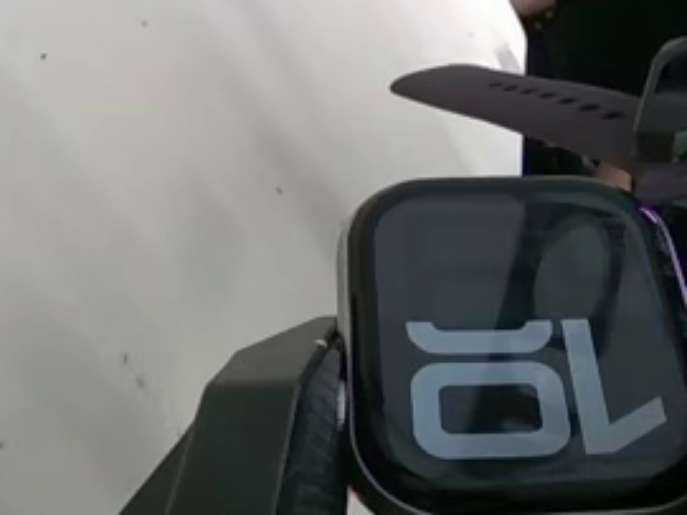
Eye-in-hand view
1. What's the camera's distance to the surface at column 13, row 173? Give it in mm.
180 millimetres
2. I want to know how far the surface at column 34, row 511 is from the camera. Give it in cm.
15.6 centimetres
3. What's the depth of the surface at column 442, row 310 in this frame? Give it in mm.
96 millimetres
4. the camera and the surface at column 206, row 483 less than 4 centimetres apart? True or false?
false
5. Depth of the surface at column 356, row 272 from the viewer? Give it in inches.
3.9 inches
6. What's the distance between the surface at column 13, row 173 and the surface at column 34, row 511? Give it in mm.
59 millimetres
